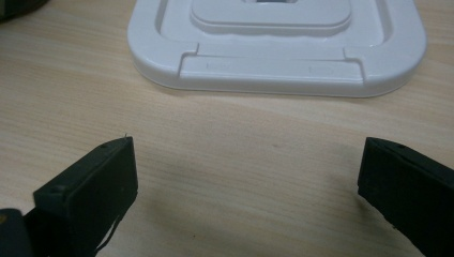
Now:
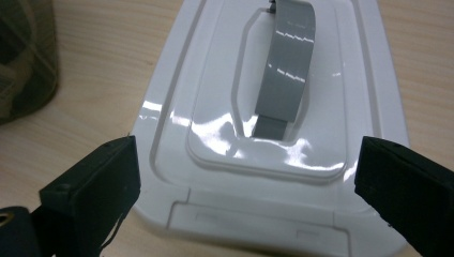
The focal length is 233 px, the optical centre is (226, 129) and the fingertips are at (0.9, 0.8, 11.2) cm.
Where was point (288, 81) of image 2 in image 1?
out of view
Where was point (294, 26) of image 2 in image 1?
out of view
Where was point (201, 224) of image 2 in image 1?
[213, 71]
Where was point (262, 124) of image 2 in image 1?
out of view
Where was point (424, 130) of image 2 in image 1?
out of view
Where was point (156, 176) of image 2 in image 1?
[163, 37]
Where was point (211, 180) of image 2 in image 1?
[218, 40]
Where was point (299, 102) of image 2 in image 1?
out of view
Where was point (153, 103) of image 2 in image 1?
out of view
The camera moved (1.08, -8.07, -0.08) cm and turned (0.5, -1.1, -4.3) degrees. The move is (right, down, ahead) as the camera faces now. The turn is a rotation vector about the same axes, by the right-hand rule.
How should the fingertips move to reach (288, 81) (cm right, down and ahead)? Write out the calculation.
Match in image 1: out of view, so can't triangulate
Depth by eye ≈ 13.3 cm
Right of the camera = (x - centre x) × depth / focal length = (288 - 226) × 13.3 / 233 = 3.5 cm
Down from the camera = (y - centre y) × depth / focal length = (81 - 129) × 13.3 / 233 = -2.7 cm
Offset = (right, down, depth) - fingertips = (3.5, -2.7, 13.3) - (0.9, 0.8, 11.2) = (2.6, -3.5, 2.1) cm
If I closed now, would that point be between the fingertips? no
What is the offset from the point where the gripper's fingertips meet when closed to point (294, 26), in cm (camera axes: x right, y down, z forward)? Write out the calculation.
Match in image 1: out of view, so can't triangulate
Depth by eye ≈ 14.0 cm
Right of the camera = (x - centre x) × depth / focal length = (294 - 226) × 14.0 / 233 = 4.1 cm
Down from the camera = (y - centre y) × depth / focal length = (26 - 129) × 14.0 / 233 = -6.2 cm
Offset = (right, down, depth) - fingertips = (4.1, -6.2, 14.0) - (0.9, 0.8, 11.2) = (3.2, -7.0, 2.8) cm
If I closed now, would that point be between the fingertips? no
